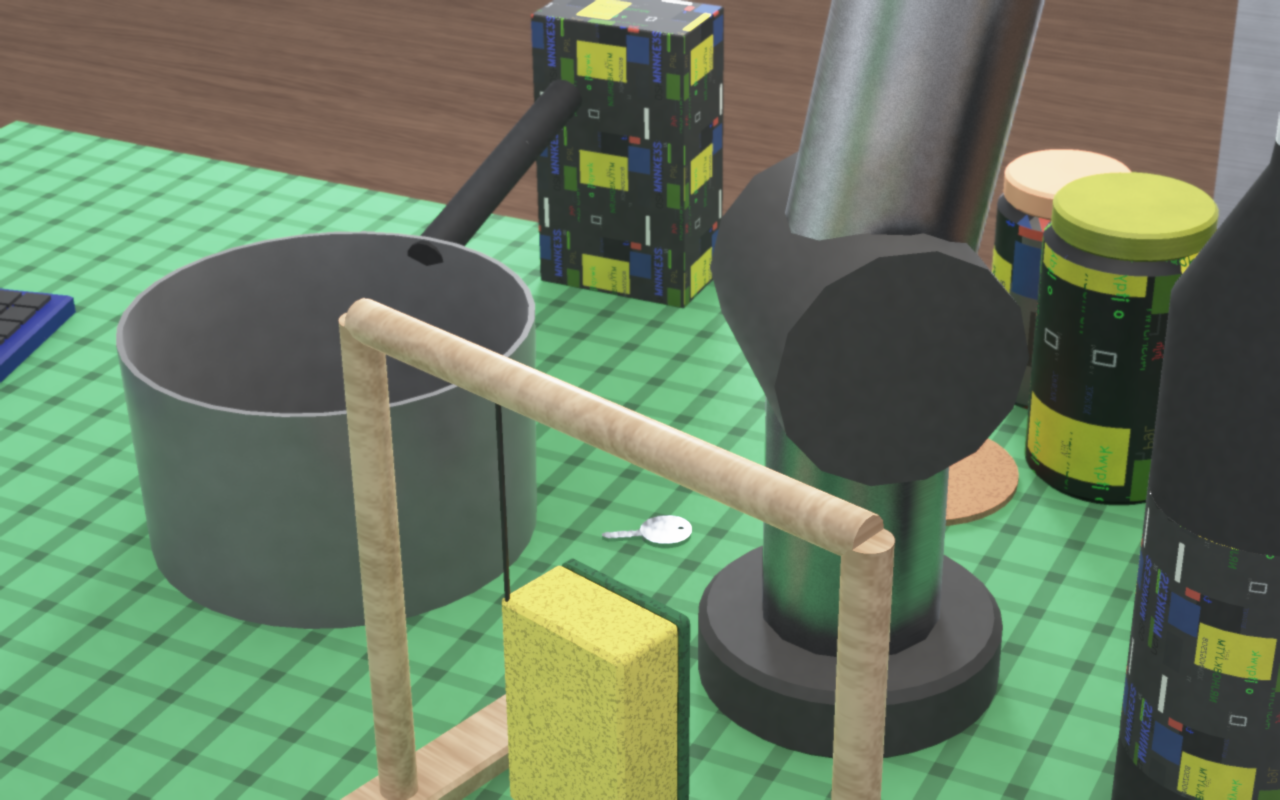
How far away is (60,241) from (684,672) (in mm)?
758

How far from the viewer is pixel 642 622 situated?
768 millimetres

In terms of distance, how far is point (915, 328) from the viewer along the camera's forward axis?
82.8 centimetres

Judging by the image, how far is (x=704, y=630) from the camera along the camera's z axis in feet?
3.100

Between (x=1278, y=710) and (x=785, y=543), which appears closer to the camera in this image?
(x=1278, y=710)

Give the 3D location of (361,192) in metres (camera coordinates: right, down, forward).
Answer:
(-0.189, -0.141, 1.462)

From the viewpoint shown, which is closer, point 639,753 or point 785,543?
point 639,753

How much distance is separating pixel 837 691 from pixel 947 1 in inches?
10.59

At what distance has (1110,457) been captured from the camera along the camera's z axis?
3.527 ft

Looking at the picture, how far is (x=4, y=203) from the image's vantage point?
4.766 feet

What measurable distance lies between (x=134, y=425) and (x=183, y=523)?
0.172 ft

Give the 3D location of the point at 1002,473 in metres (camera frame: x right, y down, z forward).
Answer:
(0.188, 0.038, 1.116)

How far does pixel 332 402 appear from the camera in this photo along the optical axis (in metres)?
1.164

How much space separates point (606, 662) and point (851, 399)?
0.515 ft

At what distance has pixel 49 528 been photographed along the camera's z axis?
108.7 centimetres

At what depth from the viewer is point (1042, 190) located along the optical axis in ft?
3.686

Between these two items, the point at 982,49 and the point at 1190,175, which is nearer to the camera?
the point at 982,49
